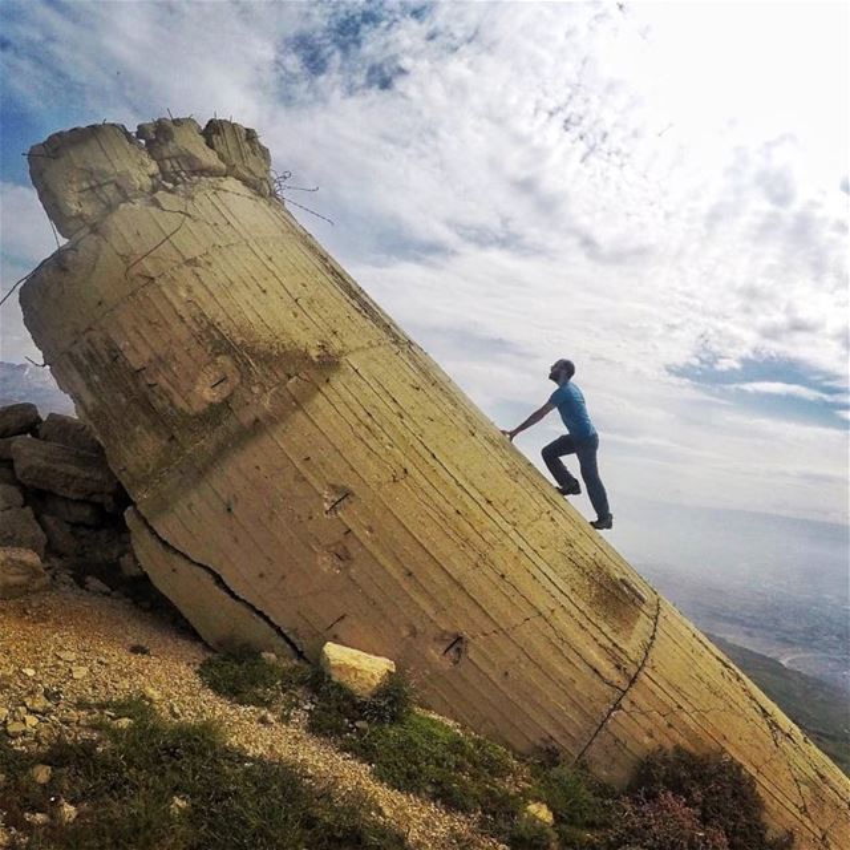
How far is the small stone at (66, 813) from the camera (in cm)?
395.7
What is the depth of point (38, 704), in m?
4.883
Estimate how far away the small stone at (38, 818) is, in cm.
388.5
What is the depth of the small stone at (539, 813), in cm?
528.1
